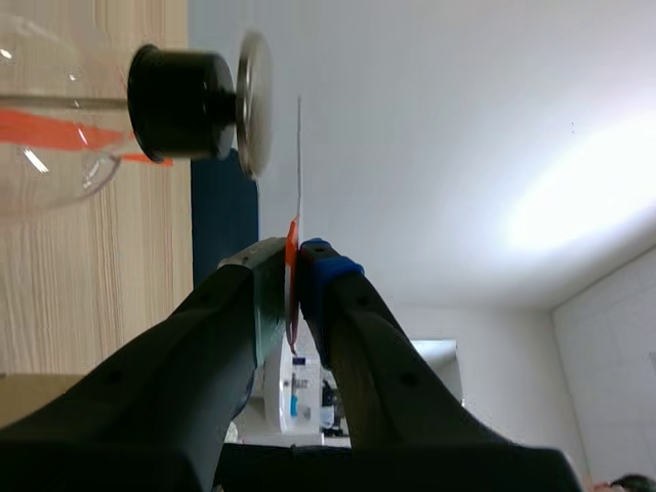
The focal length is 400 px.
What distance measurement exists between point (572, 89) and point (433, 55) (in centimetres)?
45.3

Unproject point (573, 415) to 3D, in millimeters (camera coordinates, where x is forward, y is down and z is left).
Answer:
(2488, 1082, -1497)

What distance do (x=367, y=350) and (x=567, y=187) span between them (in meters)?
1.783

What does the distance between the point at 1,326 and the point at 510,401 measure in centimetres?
282.2

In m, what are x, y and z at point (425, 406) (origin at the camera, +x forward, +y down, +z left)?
(0.062, 0.025, -0.014)

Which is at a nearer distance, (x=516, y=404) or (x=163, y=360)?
(x=163, y=360)

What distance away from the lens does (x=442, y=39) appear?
104.2 cm

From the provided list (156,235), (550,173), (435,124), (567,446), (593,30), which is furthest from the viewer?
(567,446)

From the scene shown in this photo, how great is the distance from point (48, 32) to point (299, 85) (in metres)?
0.975

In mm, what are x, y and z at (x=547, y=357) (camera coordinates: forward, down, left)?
(2635, 754, -1409)

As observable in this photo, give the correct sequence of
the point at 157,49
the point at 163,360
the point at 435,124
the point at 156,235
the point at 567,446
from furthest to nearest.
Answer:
1. the point at 567,446
2. the point at 435,124
3. the point at 156,235
4. the point at 157,49
5. the point at 163,360

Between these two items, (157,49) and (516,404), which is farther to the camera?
(516,404)

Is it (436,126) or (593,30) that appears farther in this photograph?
(436,126)

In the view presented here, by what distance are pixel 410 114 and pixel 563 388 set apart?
2.225 metres

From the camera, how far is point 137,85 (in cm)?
12.4

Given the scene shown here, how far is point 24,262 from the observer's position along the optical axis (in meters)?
0.236

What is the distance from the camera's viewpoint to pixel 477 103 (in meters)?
1.231

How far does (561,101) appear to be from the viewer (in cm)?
121.8

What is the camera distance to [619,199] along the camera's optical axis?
1650mm

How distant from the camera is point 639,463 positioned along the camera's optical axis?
79.80 inches

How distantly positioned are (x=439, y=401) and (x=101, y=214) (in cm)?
33.1

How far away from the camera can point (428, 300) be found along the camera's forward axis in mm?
2663

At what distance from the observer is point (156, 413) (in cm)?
6.2
